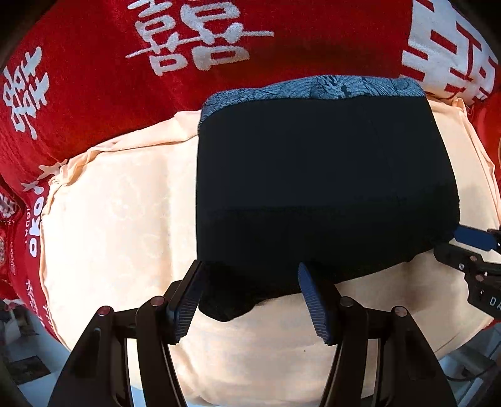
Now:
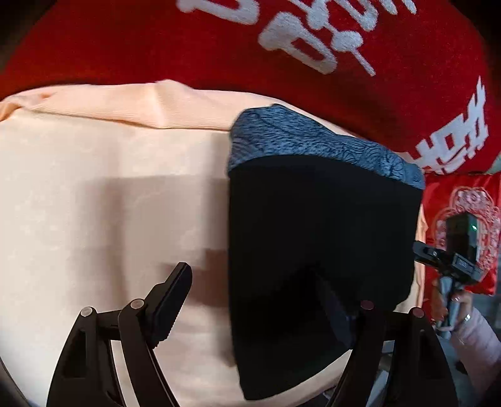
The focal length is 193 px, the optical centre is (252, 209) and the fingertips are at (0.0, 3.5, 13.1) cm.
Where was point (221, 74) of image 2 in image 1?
[201, 96]
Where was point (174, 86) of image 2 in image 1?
[183, 114]
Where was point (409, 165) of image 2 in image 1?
[381, 78]
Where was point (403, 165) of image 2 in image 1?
[365, 80]
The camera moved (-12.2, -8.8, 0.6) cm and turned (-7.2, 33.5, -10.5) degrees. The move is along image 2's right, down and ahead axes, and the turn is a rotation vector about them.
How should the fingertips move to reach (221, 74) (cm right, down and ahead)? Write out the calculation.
Match in image 1: (201, 96)
Lens distortion: noticeable, but triangulation still works here
Without the rotation = (201, 96) rotated by (7.2, -33.5, 10.5) degrees = (62, -25)
Shift in x = 62 - 221 = -159 px
Pixels from centre = 62 - 252 = -190 px
Depth = (focal length * move right - pixels from centre * move ahead) / shift = (193 * (-12.2) - (-190) * 0.6) / (-159) = (-2354.6 - (-114)) / (-159) = -2240.6 / (-159) = 14.1 cm
Right of the camera ~ -2.8 cm
Down from the camera ~ -12.2 cm
Offset = (right, down, depth) - fingertips = (-2.8, -12.2, 14.1) - (0.0, 3.5, 13.1) = (-2.8, -15.7, 1.0) cm
Would closing now pinch that exact spot? no
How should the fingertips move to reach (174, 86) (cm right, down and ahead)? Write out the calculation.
Match in image 1: (183, 114)
Lens distortion: noticeable, but triangulation still works here
Without the rotation = (183, 114) rotated by (7.2, -33.5, 10.5) degrees = (16, -18)
Shift in x = 16 - 174 = -158 px
Pixels from centre = 16 - 252 = -236 px
Depth = (focal length * move right - pixels from centre * move ahead) / shift = (193 * (-12.2) - (-236) * 0.6) / (-158) = (-2354.6 - (-141.6)) / (-158) = -2213 / (-158) = 14.0 cm
Right of the camera ~ -7.1 cm
Down from the camera ~ -11.3 cm
Offset = (right, down, depth) - fingertips = (-7.1, -11.3, 14.0) - (0.0, 3.5, 13.1) = (-7.1, -14.8, 0.9) cm
Would closing now pinch that exact spot? no
